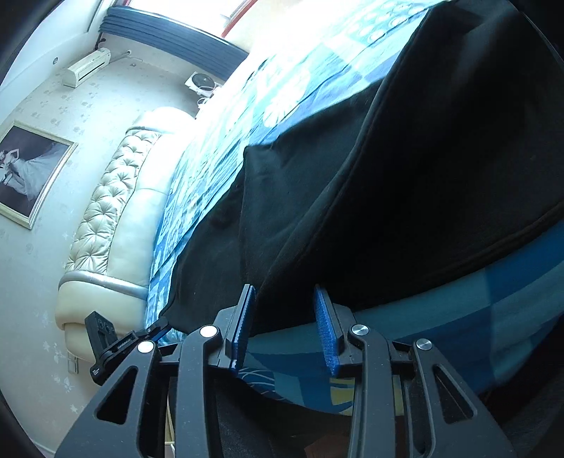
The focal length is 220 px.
Prompt: Is pixel [158, 180] nearer to the point the photo was taken from than pixel [287, 173]? Return JSON.
Response: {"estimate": false}

Prompt: Pixel [179, 285] from pixel [168, 81], distance (centimetres)? Return JSON.
Response: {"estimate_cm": 295.5}

Prompt: Between pixel [107, 206] and pixel [179, 285], which is nearer the lens? Return JSON.
Response: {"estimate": "pixel [179, 285]"}

Prompt: Please tell me the depth of pixel [389, 199] as seen from the camera. In centimetres, please. Return JSON.
Response: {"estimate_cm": 11.5}

Prompt: Which is closest to the camera between pixel [168, 81] and pixel [247, 181]? Return JSON.
Response: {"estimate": "pixel [247, 181]"}

Prompt: Can you estimate how far pixel [389, 199] is from pixel [287, 173] (centimetres)? Return JSON.
Response: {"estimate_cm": 11.7}

